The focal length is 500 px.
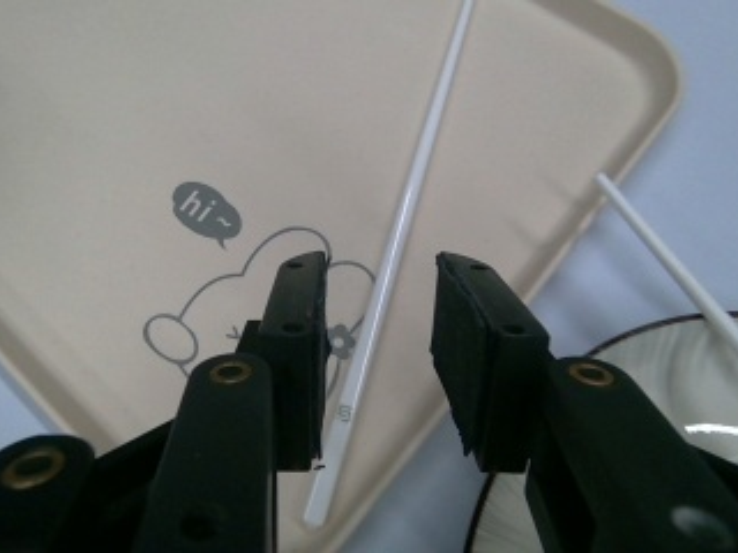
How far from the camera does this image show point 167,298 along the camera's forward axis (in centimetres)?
17.7

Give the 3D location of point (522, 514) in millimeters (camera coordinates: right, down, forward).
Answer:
(43, 67, 143)

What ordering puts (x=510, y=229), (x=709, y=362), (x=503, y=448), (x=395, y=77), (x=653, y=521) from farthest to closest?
1. (x=395, y=77)
2. (x=510, y=229)
3. (x=709, y=362)
4. (x=503, y=448)
5. (x=653, y=521)

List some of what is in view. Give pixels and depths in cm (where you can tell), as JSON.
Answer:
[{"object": "plate", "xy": [646, 381]}, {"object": "chopstick", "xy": [416, 197], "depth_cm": 19.5}]

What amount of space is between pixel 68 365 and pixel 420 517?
0.13 meters

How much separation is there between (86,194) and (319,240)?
94 millimetres

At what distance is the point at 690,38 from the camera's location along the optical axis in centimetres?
23.3

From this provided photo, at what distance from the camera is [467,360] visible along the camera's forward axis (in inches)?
3.35

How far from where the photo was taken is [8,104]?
20.3 cm

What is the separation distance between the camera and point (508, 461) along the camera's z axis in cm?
8.0

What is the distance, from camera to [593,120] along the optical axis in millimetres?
213

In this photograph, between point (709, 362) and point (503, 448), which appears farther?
point (709, 362)

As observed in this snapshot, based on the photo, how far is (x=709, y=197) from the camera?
0.20m

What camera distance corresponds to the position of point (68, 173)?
0.19 meters

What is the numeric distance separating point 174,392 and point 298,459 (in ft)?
0.34

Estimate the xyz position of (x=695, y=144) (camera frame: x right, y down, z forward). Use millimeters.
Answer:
(134, -55, 214)

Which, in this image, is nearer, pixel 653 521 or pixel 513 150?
pixel 653 521

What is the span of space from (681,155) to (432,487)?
0.544ft
